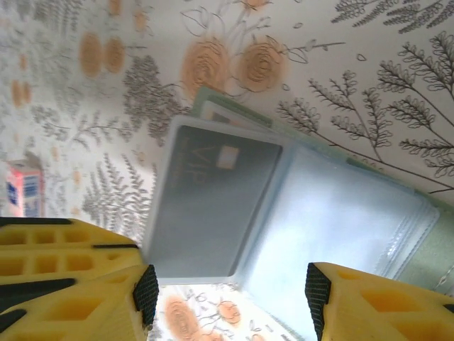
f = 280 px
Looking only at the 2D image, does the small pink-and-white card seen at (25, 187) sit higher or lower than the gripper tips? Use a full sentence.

The small pink-and-white card seen at (25, 187) is higher in the 2D image.

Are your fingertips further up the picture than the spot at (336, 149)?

No.

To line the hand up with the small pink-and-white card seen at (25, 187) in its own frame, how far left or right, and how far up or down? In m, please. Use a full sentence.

Aligning the claw with the small pink-and-white card seen at (25, 187) in the gripper's frame takes 0.262 m to the left and 0.098 m down.

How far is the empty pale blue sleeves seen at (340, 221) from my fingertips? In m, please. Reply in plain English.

Straight-line range from the fingertips to the empty pale blue sleeves seen at (340, 221): 0.069 m.

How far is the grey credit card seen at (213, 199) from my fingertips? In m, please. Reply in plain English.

Straight-line range from the fingertips to the grey credit card seen at (213, 199): 0.049 m.

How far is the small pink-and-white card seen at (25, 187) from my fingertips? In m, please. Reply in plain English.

Straight-line range from the fingertips to the small pink-and-white card seen at (25, 187): 0.371 m.

